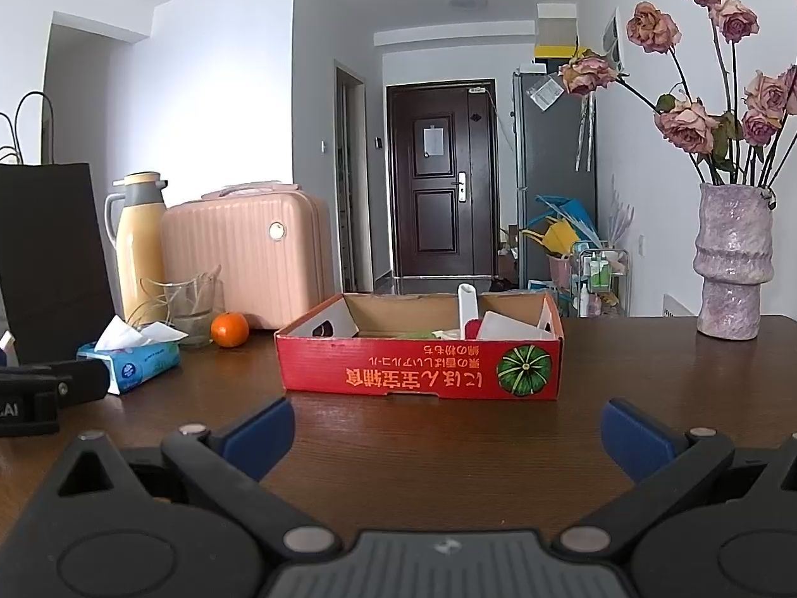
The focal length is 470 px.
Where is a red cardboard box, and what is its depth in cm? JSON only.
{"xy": [344, 346], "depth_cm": 51.5}
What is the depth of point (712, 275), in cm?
64.3
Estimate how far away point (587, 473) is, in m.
0.36
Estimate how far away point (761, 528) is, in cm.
5.0
